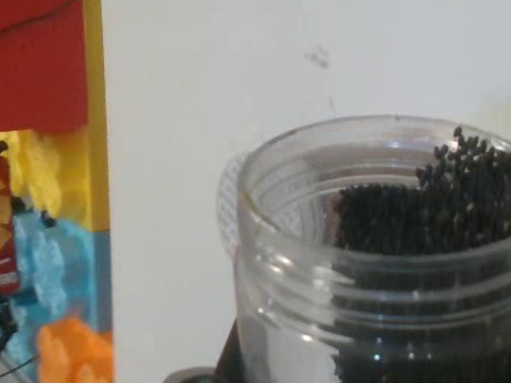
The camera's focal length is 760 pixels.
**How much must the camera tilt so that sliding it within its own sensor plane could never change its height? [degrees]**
53

